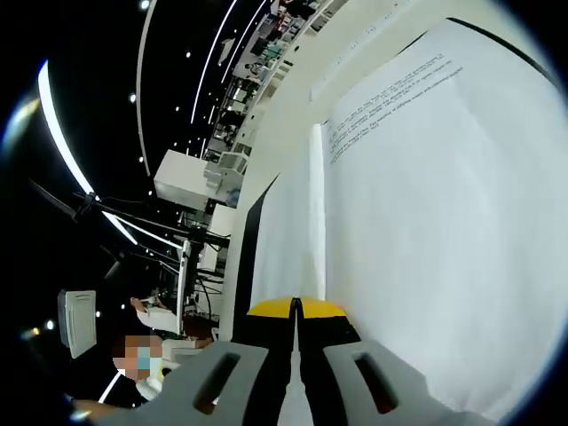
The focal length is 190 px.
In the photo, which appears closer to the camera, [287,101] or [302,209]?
[302,209]

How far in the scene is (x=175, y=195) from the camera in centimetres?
399.7

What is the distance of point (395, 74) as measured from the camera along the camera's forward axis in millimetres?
96

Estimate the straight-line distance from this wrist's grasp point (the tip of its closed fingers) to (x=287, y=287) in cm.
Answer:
3.9

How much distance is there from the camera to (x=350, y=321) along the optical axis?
3.38 inches

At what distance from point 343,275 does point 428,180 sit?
0.069 m

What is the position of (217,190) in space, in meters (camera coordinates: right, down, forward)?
(-1.704, -0.620, 4.068)

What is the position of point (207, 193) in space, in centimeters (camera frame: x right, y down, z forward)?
(-193.2, -53.3, 396.5)

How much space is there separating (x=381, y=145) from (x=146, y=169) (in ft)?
15.630

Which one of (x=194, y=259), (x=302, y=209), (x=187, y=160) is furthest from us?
(x=187, y=160)

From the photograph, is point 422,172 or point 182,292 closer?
point 422,172

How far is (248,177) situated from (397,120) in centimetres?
52.6

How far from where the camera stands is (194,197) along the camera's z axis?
400.3 centimetres

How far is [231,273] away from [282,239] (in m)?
0.296

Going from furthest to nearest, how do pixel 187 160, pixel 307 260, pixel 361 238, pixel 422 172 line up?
pixel 187 160, pixel 307 260, pixel 361 238, pixel 422 172

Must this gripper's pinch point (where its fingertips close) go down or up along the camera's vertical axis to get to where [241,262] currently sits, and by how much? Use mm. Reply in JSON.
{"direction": "down", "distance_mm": 30}

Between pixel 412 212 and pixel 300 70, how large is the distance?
0.593 meters

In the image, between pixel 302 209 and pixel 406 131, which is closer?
pixel 406 131

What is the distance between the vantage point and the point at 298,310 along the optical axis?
0.326 ft

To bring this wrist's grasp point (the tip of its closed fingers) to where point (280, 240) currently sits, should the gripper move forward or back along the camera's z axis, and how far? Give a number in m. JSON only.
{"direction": "forward", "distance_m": 0.086}

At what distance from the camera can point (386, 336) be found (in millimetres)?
63

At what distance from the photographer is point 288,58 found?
1533 millimetres

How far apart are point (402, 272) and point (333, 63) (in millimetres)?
340

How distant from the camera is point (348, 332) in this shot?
72 millimetres

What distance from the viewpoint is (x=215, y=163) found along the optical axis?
11.599 ft

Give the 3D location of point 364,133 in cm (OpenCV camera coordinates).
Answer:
(5.1, -5.8, 11.5)

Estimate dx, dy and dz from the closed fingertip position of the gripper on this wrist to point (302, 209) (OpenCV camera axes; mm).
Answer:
(6, -69, 50)
